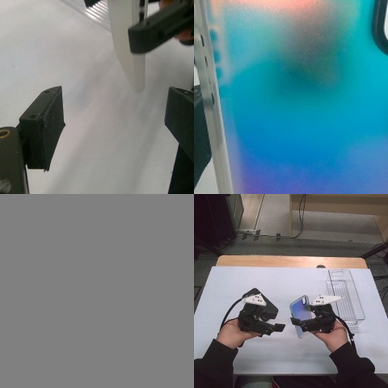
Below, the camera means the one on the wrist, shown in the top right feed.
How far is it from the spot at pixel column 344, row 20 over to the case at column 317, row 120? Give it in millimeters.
29 millimeters
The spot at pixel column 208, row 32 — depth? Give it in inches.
2.5 inches
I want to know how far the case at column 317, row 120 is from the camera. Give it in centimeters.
7.3 centimeters
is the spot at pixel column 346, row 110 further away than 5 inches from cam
no
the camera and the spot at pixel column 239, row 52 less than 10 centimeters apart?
yes
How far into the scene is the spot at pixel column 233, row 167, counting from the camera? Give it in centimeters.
8.1 centimeters
